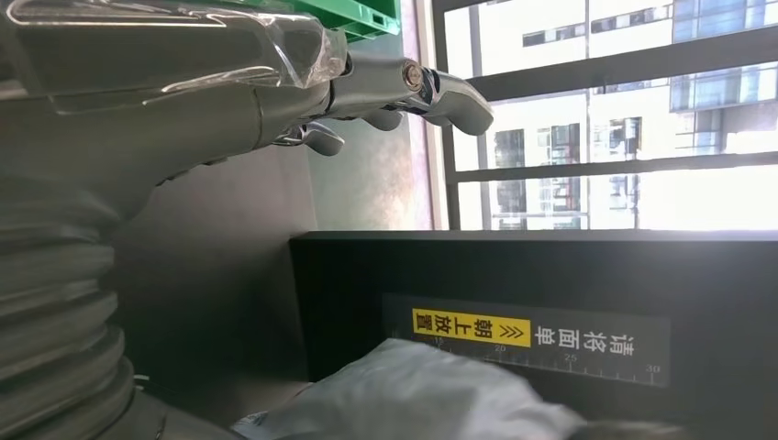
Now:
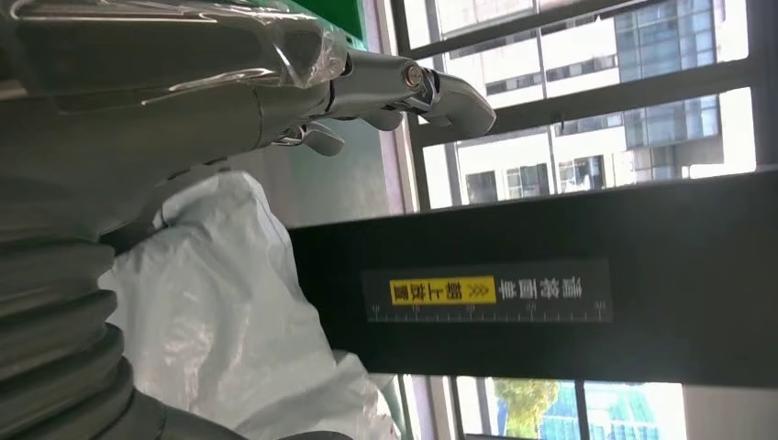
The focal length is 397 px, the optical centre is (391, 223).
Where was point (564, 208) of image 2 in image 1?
[624, 255]
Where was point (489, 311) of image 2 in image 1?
[521, 356]
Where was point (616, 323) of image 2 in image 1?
[669, 389]
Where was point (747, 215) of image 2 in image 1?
out of view
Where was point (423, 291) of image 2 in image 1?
[449, 323]
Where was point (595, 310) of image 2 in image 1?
[647, 373]
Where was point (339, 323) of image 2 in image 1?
[355, 342]
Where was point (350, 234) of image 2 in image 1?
[369, 252]
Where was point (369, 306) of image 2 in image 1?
[387, 329]
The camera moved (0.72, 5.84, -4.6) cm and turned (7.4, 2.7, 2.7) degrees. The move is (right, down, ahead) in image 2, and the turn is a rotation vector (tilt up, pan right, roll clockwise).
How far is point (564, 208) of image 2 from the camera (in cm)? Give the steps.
Same point in image 1: (624, 255)
Lens distortion: small
Corrected for the turn = (624, 255) rotated by (-7.4, -2.7, -2.7) degrees = (606, 295)
Disparity in y = 295 - 208 = 87 px
Pixels from centre = 295 - 223 = 72 px
Depth = (focal length * move down - pixels from centre * move ahead) / disparity = (397 * 5.84 - 72 * (-4.6)) / 87 = (2318.48 - (-331.2)) / 87 = 2649.68 / 87 = 30.5 cm
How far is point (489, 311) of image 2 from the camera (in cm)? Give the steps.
Same point in image 1: (521, 356)
Lens distortion: small
Corrected for the turn = (521, 356) rotated by (-7.4, -2.7, -2.7) degrees = (514, 407)
Disparity in y = 407 - 311 = 96 px
Pixels from centre = 407 - 223 = 184 px
Depth = (focal length * move down - pixels from centre * move ahead) / disparity = (397 * 5.84 - 184 * (-4.6)) / 96 = (2318.48 - (-846.4)) / 96 = 3164.88 / 96 = 33.0 cm
